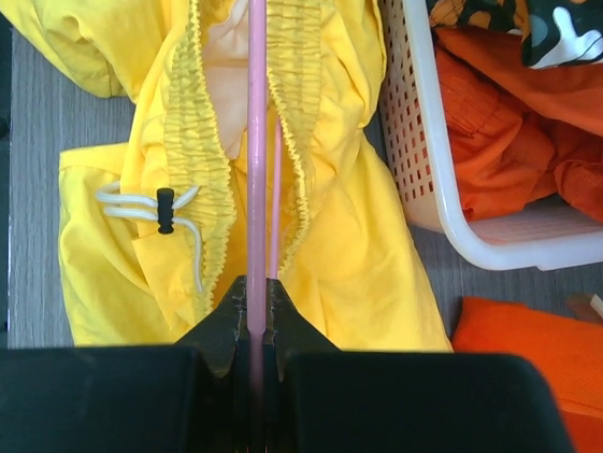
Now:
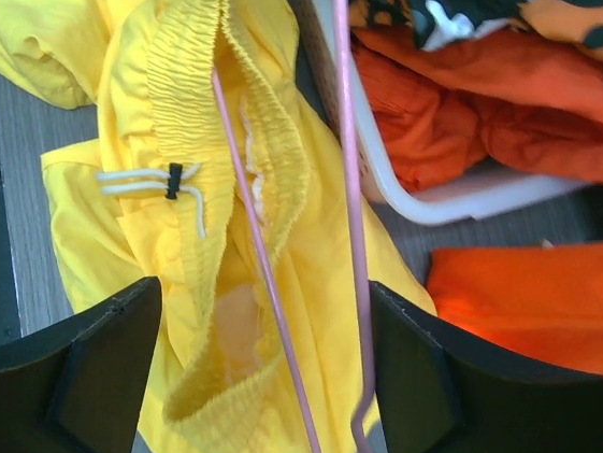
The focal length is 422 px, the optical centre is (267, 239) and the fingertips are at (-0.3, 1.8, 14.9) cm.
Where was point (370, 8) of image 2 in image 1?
[466, 5]
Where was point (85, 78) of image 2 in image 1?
[125, 71]
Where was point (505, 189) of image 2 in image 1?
[579, 241]
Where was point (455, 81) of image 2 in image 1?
[550, 107]
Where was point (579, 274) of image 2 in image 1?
out of view
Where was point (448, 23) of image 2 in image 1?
[575, 39]
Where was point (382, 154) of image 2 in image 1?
[451, 180]
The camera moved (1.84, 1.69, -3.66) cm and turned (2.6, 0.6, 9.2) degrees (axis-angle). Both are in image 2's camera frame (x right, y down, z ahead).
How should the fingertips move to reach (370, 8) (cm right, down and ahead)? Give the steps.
In image 1: (466, 5)
Lens distortion: small
With the camera's turn undone = (466, 5) rotated by (-2.6, -0.6, -9.2) degrees = (419, 3)
Disparity in x = 419 - 370 = 49 px
Pixels from centre = 419 - 267 = 152 px
Depth = (focal length × move right - pixels from centre × move ahead) / disparity = (422 × 1.84 - 152 × (-3.66)) / 49 = (776.48 - (-556.32)) / 49 = 1332.8 / 49 = 27.2 cm
Right of the camera ≈ 6.7 cm
Down from the camera ≈ -15.1 cm
Offset = (right, down, depth) - fingertips = (6.7, -15.1, 27.2) - (-0.3, 1.8, 14.9) = (7.0, -16.9, 12.3) cm
Between the fingers? no
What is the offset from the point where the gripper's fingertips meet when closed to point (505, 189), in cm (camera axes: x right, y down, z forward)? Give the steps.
In image 1: (579, 241)
Lens distortion: small
With the camera's turn undone = (579, 241) rotated by (-2.6, -0.6, -9.2) degrees = (570, 211)
Disparity in x = 570 - 505 = 65 px
Pixels from centre = 570 - 267 = 303 px
Depth = (focal length × move right - pixels from centre × move ahead) / disparity = (422 × 1.84 - 303 × (-3.66)) / 65 = (776.48 - (-1108.98)) / 65 = 1885.46 / 65 = 29.0 cm
Right of the camera ≈ 16.5 cm
Down from the camera ≈ -3.5 cm
Offset = (right, down, depth) - fingertips = (16.5, -3.5, 29.0) - (-0.3, 1.8, 14.9) = (16.8, -5.3, 14.1) cm
Between the fingers? no
